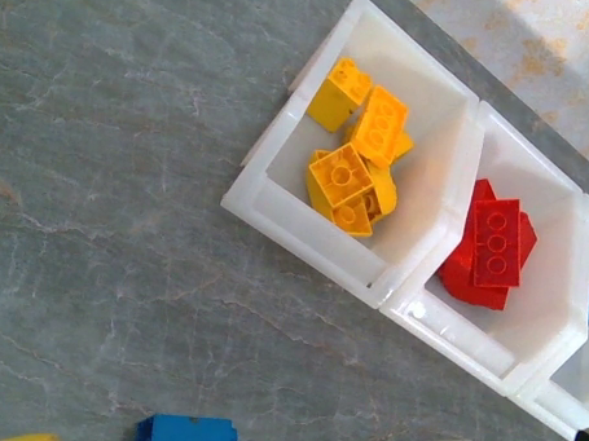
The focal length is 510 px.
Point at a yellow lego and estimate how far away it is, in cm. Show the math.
Pixel: (343, 92)
Edge pixels: (317, 122), (359, 71)
Apparent size = √((359 - 317)² + (122 - 71)²) = 66 px
Real size ≈ 4.8 cm
Depth = focal length · real size / apparent size = 510 · 4.8 / 66 = 37.1 cm
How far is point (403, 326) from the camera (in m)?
0.37
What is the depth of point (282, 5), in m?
0.43
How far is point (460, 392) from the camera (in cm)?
37.6
